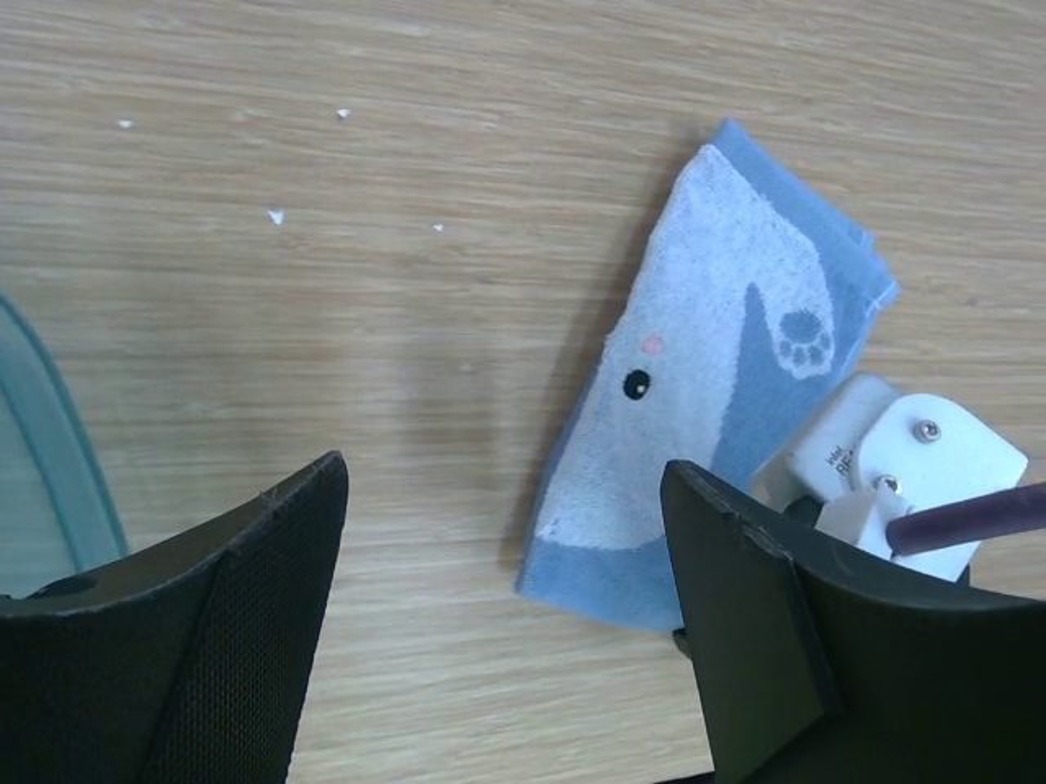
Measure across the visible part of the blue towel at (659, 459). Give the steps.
Actual size: about 23.4 cm
Edge pixels: (573, 611), (812, 191)
Size in pixels = sqrt((812 - 573)^2 + (611 - 191)^2) = 483 px
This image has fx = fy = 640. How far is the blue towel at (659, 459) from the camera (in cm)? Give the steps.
Distance from the camera = focal length * actual size / size in pixels = 640 * 23.4 / 483 = 31.0 cm
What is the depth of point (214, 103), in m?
0.252
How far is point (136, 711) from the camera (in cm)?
6.5
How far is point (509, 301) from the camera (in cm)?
28.8
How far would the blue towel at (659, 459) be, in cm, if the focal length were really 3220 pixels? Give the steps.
Distance from the camera = focal length * actual size / size in pixels = 3220 * 23.4 / 483 = 156.0 cm
